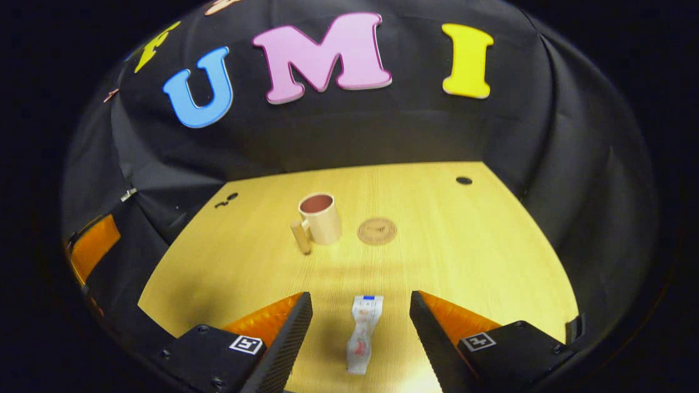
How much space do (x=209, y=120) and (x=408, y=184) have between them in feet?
2.358

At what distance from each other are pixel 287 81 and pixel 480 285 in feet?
2.334

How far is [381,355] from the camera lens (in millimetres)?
200

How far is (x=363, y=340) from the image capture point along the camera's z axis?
0.224 metres

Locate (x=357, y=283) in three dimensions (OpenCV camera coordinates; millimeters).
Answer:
(14, 178, 329)

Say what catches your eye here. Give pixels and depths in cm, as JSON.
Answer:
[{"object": "toothpaste", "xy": [363, 334], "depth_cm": 23.5}, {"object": "desktop", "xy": [481, 258], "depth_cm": 30.9}, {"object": "cup", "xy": [320, 220], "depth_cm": 39.6}, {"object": "coaster", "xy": [376, 230], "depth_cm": 44.2}]

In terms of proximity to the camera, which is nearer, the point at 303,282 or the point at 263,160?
the point at 303,282

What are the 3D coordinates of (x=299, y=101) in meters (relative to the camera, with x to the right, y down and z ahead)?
(-0.147, -0.321, 0.522)

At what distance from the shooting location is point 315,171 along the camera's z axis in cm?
75.6

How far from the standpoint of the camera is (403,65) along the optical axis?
42.8 cm

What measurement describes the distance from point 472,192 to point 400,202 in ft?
0.719

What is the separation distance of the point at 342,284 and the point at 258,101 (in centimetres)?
60.9

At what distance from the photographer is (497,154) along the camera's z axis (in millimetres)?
578

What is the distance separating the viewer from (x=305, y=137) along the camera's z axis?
626mm

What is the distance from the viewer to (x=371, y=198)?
21.73 inches

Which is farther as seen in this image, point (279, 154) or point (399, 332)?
point (279, 154)

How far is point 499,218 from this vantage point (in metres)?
0.383

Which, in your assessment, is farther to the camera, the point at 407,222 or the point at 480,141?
the point at 480,141
